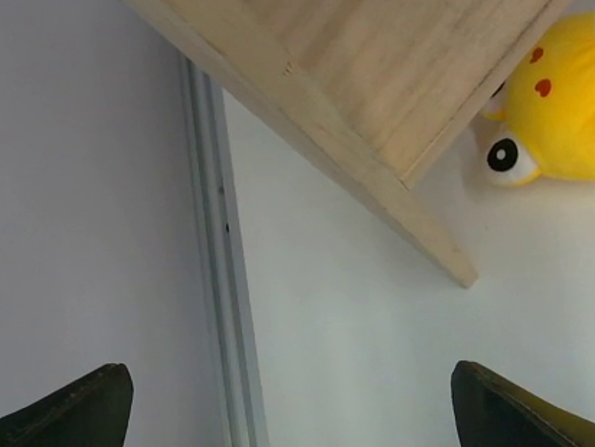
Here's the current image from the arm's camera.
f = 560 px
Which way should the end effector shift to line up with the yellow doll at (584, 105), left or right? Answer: right
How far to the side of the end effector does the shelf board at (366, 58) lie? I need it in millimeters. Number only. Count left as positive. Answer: -37
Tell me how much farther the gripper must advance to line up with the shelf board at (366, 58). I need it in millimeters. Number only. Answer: 187
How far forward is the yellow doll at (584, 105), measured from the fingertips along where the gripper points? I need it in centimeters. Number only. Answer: 24.2
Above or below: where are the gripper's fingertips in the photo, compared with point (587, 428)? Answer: above
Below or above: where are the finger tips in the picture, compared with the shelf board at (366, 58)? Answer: below
